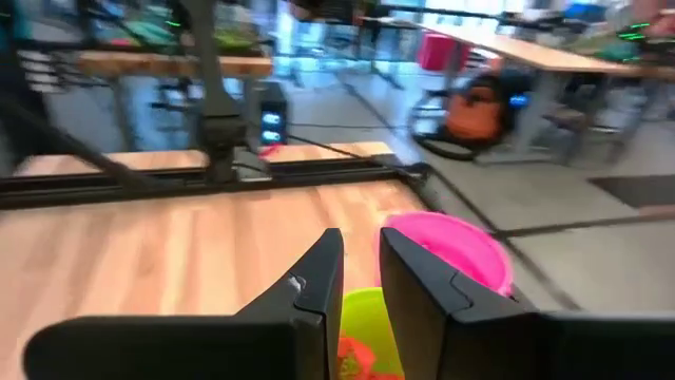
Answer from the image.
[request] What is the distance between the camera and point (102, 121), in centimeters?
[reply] 159.3 cm
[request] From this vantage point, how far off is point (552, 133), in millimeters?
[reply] 3412 mm
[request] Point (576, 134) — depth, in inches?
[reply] 115.2 in
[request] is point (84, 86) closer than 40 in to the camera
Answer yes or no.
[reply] no
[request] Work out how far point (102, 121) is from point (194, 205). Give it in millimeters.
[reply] 1348 mm
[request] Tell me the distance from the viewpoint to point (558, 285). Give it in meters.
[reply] 1.735 m
